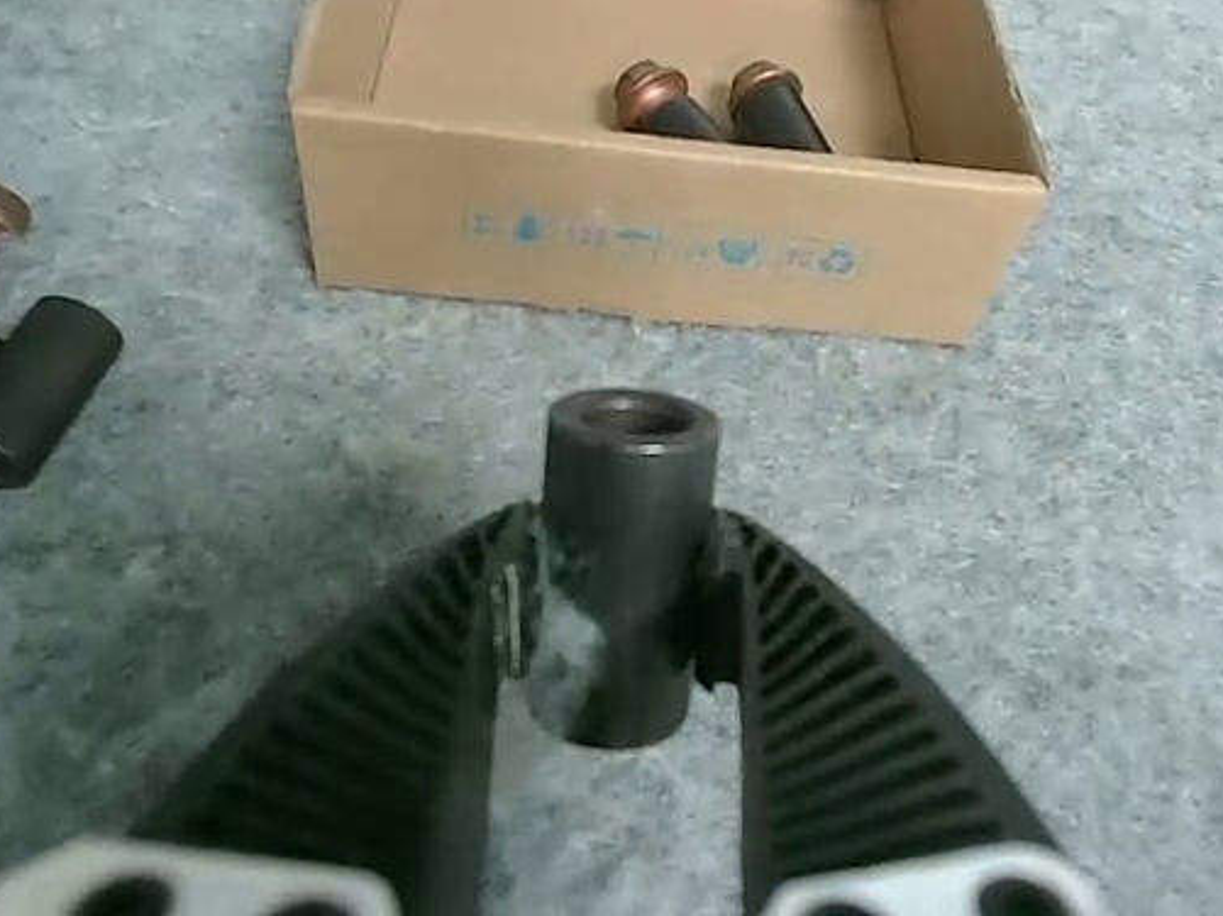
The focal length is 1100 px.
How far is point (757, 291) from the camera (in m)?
0.24
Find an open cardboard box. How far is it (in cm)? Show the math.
Position in the image: (650, 245)
Edge pixels: (308, 13), (1014, 87)
Size in pixels = sqrt((1014 - 308)**2 + (87 - 13)**2) = 710 px
Actual size ~ 15.4 cm
Distance = focal length * actual size / size in pixels = 1100 * 15.4 / 710 = 23.9 cm
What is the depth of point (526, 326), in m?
0.24
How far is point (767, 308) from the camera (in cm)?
24.8
